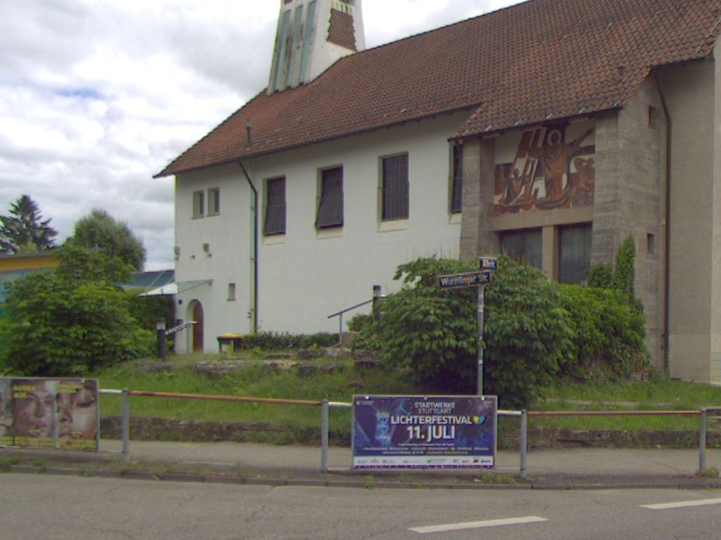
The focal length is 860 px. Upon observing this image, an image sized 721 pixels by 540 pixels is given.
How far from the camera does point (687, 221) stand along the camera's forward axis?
2196 centimetres

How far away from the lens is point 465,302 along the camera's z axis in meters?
13.2

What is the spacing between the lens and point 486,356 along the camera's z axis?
45.8ft

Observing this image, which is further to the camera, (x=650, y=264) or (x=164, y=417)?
(x=650, y=264)

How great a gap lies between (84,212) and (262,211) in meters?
49.9

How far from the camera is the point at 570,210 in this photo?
22.7 meters

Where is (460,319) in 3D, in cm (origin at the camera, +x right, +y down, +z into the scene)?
(155, 72, 1308)

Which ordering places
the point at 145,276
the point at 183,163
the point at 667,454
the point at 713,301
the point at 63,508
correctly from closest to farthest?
the point at 63,508, the point at 667,454, the point at 713,301, the point at 183,163, the point at 145,276

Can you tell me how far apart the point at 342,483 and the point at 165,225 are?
3101cm

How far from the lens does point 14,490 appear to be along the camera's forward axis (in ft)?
29.7

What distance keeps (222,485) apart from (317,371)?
5.46 m

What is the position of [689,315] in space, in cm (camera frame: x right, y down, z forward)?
(863, 112, 2178)

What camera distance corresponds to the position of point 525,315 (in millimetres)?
13156

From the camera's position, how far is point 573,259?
23.0 metres

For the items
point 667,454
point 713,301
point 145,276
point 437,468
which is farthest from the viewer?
point 145,276

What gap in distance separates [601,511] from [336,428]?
5343 mm

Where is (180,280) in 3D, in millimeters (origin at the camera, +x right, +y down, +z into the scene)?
(-7898, 526, 39496)

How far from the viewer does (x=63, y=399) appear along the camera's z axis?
37.4 feet

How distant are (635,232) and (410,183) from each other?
30.5 ft

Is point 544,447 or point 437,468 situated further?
point 544,447

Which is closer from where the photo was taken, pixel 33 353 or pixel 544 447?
pixel 544 447

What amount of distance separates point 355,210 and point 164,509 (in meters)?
23.4

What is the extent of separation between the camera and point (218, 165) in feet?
122
